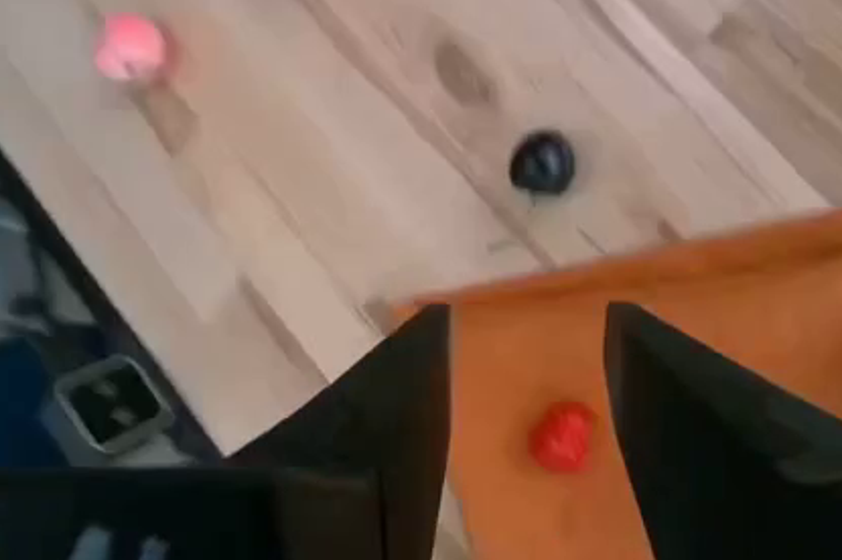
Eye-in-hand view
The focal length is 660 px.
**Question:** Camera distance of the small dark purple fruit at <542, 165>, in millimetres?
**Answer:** ~239 mm

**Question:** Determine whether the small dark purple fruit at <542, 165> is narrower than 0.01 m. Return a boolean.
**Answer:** false

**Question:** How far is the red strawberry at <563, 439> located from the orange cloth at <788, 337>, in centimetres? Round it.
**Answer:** ~9 cm

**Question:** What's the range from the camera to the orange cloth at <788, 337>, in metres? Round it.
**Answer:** ~0.22 m

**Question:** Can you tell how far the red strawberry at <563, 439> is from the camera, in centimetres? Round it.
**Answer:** ~26 cm

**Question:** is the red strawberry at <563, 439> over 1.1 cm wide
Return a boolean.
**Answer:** true

